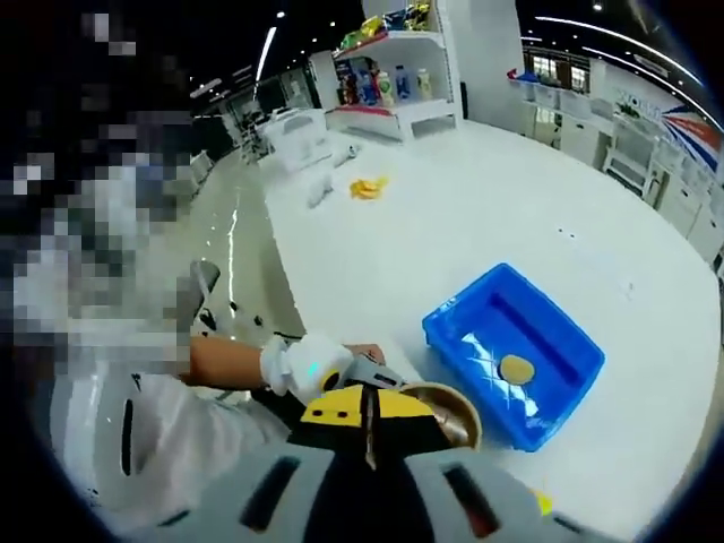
Q: How far into the scene is the white table at [453, 226], counting from the camera (centimetres)? If it isn't there, say null.
A: Relative to the camera, the white table at [453, 226] sits at a depth of 51.6cm.
Q: Is the spot at pixel [320, 296] less than 90cm away from where the picture was taken?
A: Yep
Q: distance the spot at pixel [419, 246] and the spot at pixel [335, 165]
Give it in centimetres.
A: The spot at pixel [419, 246] and the spot at pixel [335, 165] are 62.7cm apart.
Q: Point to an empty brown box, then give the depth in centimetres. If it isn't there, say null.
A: null
